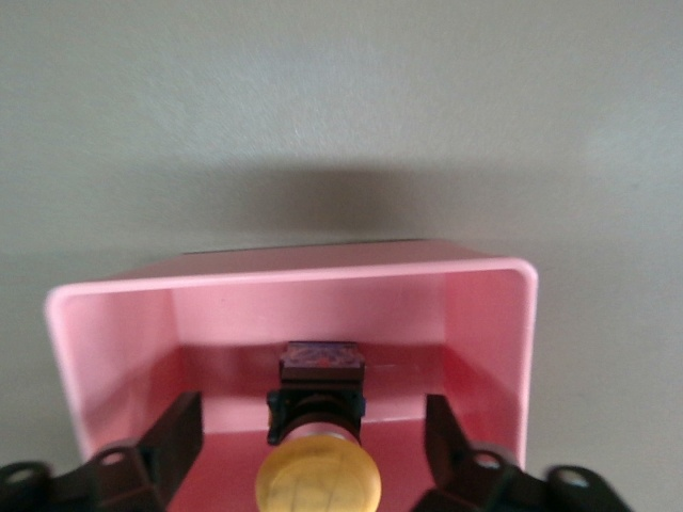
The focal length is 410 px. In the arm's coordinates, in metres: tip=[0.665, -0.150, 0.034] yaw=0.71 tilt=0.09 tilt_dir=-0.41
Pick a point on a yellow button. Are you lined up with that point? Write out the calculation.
Yellow button: pixel (314, 474)
Spot straight below the gripper: (317, 407)
Gap right in the image ≈ 0.000 m
Gap up in the image ≈ 0.008 m, after correcting for the viewing angle (in raw pixels, the point is below the landing spot)
Image right, in the arm's axes = (cos(yaw), sin(yaw)) = (cos(0.71), sin(0.71)) = (0.758, 0.652)
Image up, in the arm's axes = (-sin(yaw), cos(yaw)) = (-0.652, 0.758)
Move = gap right × image right + gap up × image up = 0.000 × (0.758, 0.652) + 0.008 × (-0.652, 0.758) = (-0.005, 0.006) m
Target = tip + move = (0.665, -0.150) + (-0.005, 0.006) = (0.660, -0.144) m
Distance to move = √((-0.005)² + 0.006²) = 0.008 m
Lined up (within 0.02 m)? 0.008 < 0.02, so yes
